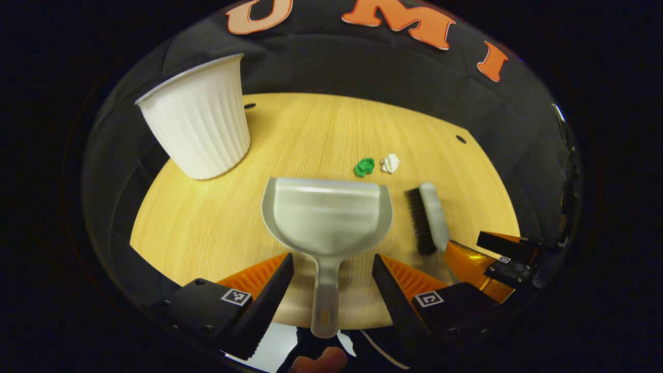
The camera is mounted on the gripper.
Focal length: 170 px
Query: Which of the spot at (x=231, y=290) and the spot at (x=245, y=272) is at the greater distance from the camera? Format: JSON
Result: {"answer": "spot at (x=245, y=272)"}
Query: Say the depth of the spot at (x=215, y=276). Use millimeters. Format: JSON
Result: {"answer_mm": 154}
Query: For this image, determine the depth of the spot at (x=397, y=303). Use millimeters. Format: JSON
Result: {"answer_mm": 74}
